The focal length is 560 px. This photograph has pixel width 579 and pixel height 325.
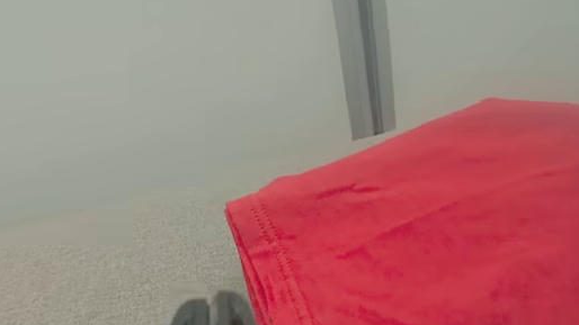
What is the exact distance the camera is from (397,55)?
34.08 inches

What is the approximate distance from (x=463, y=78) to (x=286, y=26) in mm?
275

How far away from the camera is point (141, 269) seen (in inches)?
14.24

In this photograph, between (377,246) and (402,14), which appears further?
(402,14)

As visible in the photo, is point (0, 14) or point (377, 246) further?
point (0, 14)

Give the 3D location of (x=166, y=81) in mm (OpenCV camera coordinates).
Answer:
(-180, -117, 822)

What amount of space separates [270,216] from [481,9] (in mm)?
675

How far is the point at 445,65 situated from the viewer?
88.2 centimetres

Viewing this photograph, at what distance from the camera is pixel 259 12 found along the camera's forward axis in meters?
0.813

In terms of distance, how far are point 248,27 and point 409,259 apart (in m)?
0.617

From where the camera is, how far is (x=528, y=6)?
86.9 centimetres

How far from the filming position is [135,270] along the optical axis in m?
0.363

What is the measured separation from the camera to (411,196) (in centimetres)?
27.7

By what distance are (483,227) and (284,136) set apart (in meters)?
0.630

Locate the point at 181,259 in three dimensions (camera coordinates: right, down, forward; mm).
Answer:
(-71, 64, 360)

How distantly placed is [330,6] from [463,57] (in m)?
0.212

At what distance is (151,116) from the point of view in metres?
0.836

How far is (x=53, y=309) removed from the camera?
1.124 ft

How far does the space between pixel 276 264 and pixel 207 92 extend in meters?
0.601

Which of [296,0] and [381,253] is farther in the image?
[296,0]

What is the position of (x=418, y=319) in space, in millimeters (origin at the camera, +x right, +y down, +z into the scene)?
(53, 65, 230)
